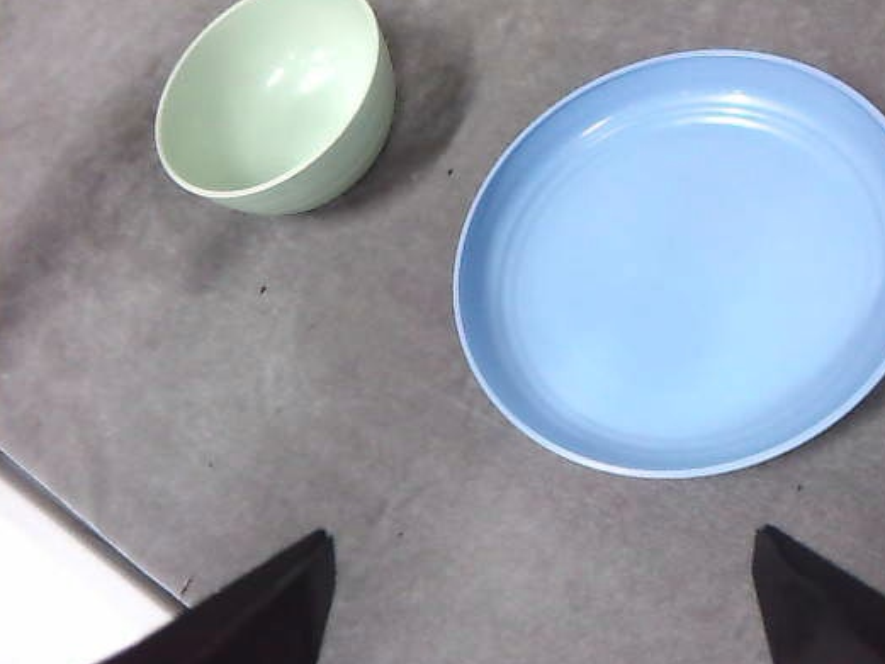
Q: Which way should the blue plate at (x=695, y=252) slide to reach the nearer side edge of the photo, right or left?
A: right
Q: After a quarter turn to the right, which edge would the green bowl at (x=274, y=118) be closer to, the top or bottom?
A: top
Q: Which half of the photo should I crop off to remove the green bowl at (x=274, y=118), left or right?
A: left
